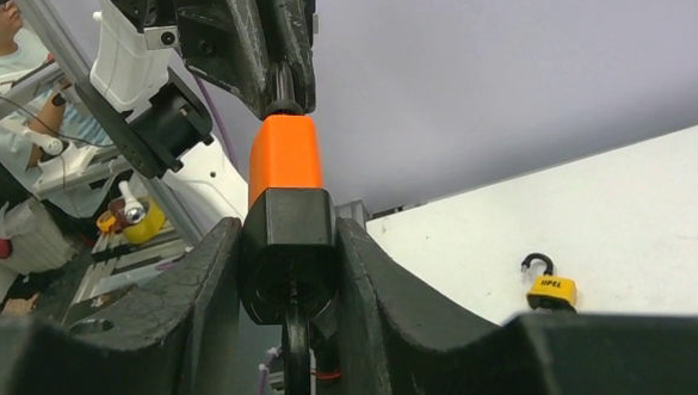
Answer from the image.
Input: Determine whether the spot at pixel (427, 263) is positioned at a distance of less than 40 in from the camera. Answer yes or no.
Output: Yes.
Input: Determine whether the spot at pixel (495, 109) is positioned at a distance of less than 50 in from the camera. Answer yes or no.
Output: Yes.
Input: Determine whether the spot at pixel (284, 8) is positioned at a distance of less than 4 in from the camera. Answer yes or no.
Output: No.
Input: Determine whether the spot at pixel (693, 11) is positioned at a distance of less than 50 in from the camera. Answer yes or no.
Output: Yes.
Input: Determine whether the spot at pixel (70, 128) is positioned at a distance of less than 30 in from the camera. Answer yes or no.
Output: No.
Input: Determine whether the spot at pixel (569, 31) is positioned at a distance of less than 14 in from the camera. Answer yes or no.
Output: No.
